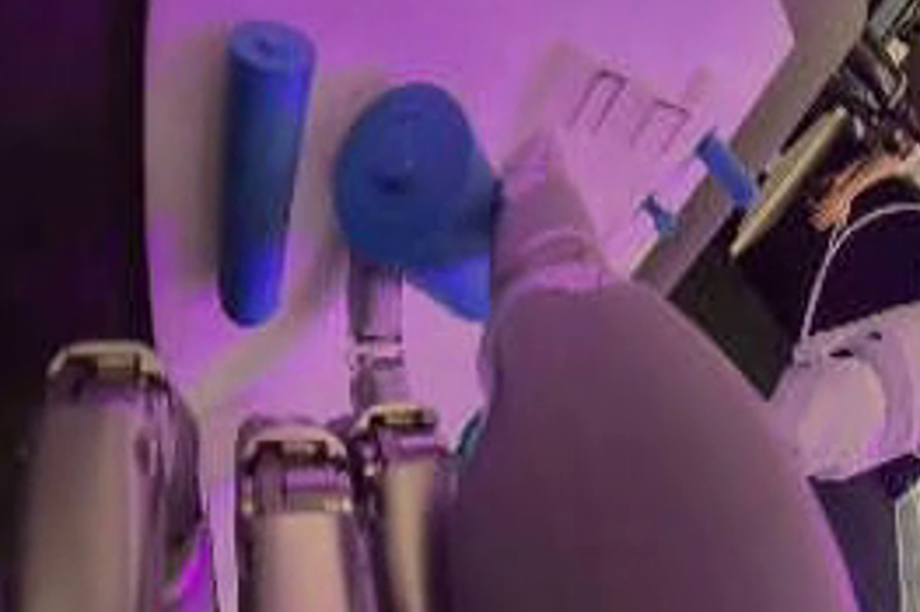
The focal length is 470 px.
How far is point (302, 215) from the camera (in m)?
0.107
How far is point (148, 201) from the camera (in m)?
0.074
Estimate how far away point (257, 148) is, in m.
0.068
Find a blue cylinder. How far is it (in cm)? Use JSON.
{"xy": [264, 169], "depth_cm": 7.2}
